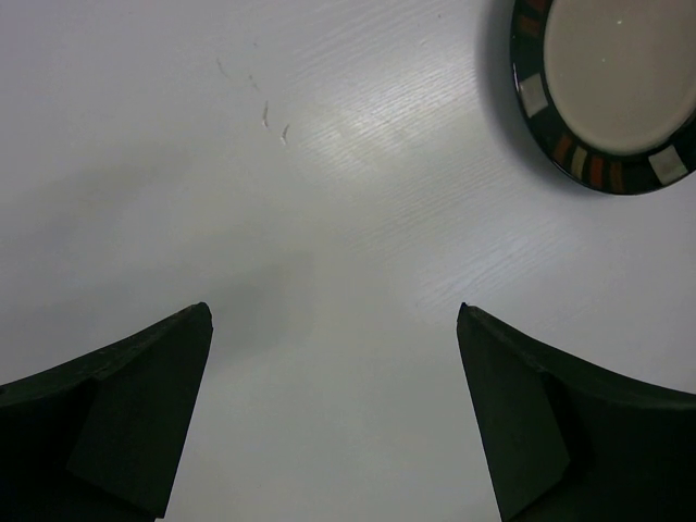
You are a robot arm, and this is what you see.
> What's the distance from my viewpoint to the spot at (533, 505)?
Estimated at 90 mm.
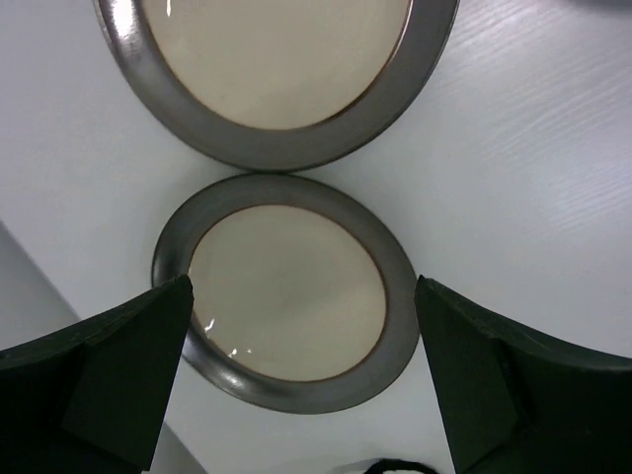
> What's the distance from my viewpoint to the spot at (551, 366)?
Estimated at 63 mm.
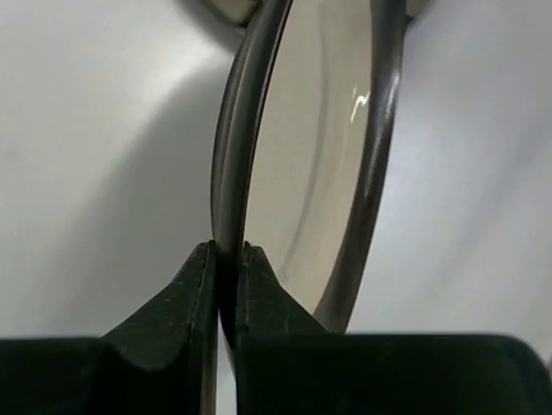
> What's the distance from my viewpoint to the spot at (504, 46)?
Estimated at 423 mm.
